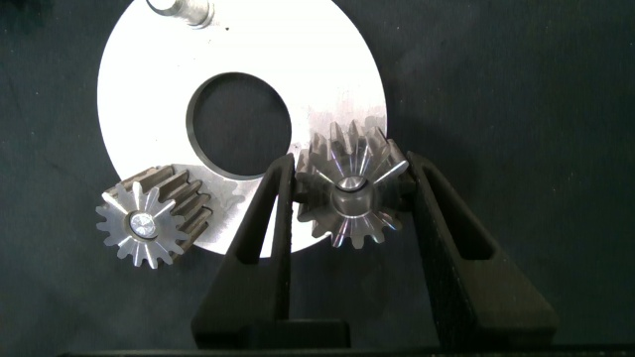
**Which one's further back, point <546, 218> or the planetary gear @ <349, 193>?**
point <546, 218>

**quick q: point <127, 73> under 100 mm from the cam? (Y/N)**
N

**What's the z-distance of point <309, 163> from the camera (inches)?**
about 4.3 in

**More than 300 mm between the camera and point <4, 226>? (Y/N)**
N

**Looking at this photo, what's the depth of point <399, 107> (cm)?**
about 14.9 cm

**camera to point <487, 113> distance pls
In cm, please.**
about 14.7 cm

